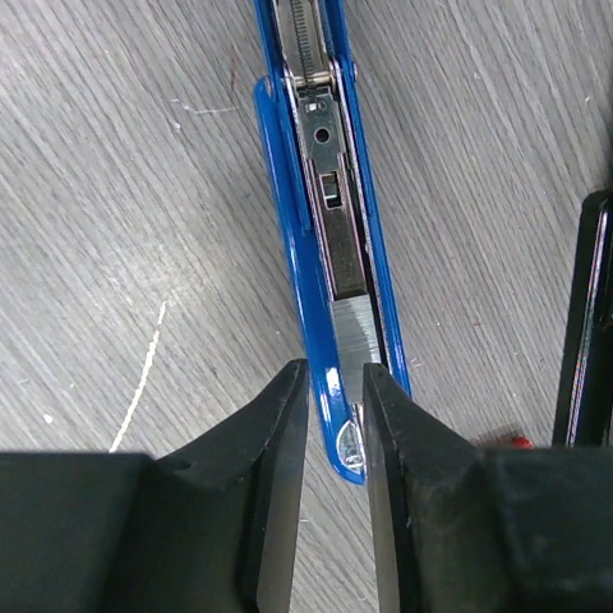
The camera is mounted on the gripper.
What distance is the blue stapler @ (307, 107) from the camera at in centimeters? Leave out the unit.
14.0

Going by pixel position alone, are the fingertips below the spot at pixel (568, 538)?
no

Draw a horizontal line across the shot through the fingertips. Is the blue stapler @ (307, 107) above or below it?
above

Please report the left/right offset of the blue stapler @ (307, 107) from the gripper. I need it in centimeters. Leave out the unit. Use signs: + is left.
0.8

